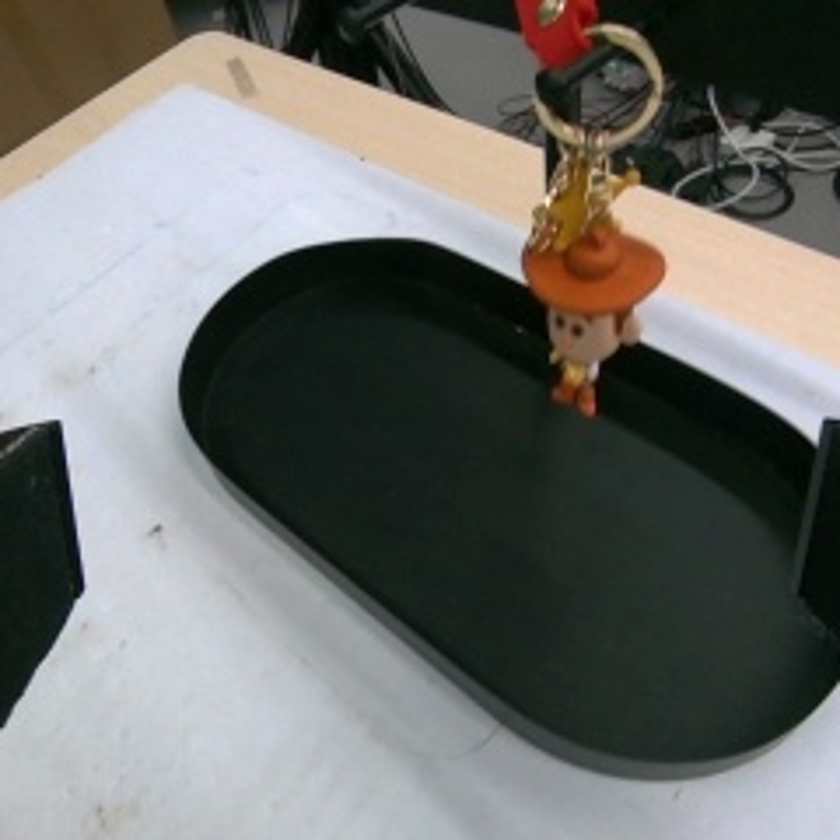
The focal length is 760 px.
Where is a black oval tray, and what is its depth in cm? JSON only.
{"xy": [561, 544], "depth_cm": 30.0}
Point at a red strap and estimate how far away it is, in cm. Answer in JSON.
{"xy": [558, 43], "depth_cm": 17.6}
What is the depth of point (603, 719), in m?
0.260
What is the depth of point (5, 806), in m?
0.280
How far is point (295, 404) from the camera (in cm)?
36.7
